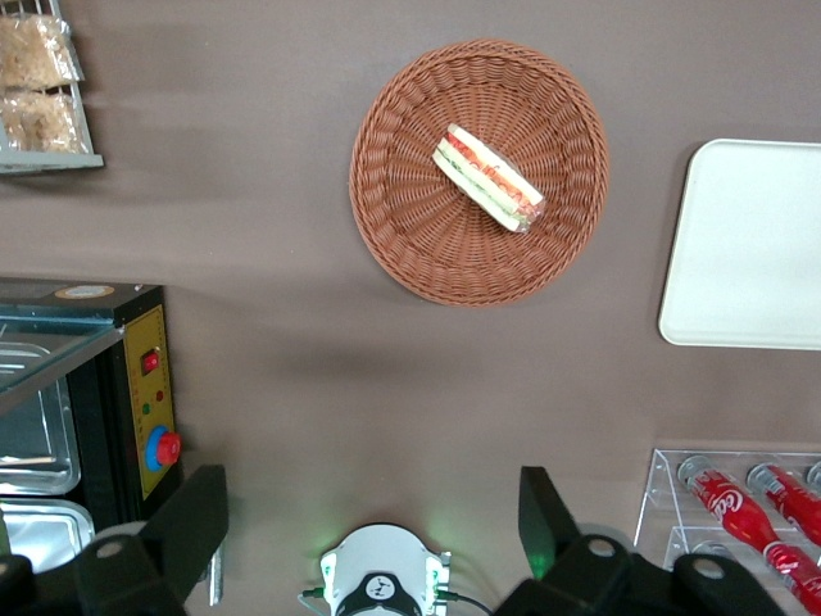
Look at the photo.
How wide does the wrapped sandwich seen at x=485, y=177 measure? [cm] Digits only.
5.1

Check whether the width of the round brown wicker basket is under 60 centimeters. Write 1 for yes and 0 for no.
1

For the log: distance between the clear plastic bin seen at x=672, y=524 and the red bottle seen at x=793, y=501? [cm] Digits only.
16.5

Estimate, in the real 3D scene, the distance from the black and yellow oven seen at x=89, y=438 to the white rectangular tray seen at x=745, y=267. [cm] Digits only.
83.5

